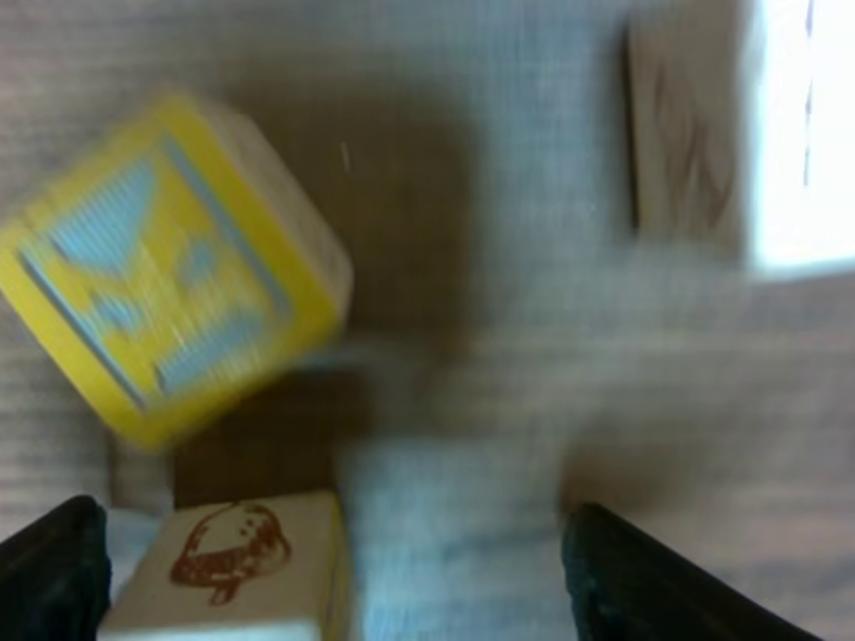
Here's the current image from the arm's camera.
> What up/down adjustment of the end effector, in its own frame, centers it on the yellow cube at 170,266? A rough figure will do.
0.05 m up
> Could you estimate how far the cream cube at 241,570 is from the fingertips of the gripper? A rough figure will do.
about 0.02 m
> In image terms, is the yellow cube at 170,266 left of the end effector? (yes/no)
yes
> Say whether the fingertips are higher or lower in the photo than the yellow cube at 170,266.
lower
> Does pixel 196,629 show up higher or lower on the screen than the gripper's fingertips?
lower
